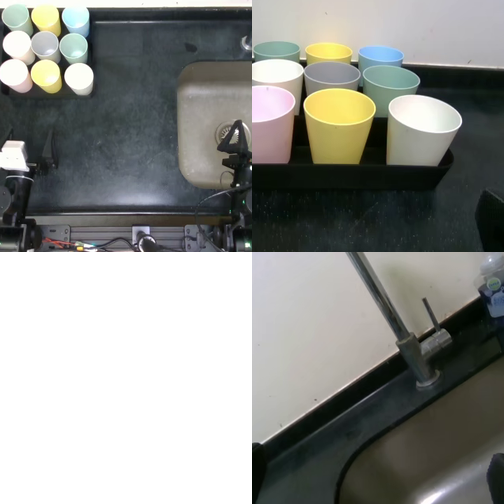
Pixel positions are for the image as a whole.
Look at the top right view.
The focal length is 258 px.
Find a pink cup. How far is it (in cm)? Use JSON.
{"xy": [258, 123], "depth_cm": 23.6}
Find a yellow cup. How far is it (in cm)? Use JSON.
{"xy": [338, 125], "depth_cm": 24.3}
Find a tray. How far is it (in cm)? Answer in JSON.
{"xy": [330, 171], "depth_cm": 26.7}
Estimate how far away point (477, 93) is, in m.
0.507
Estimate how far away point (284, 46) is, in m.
0.431
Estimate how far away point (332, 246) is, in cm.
23.2
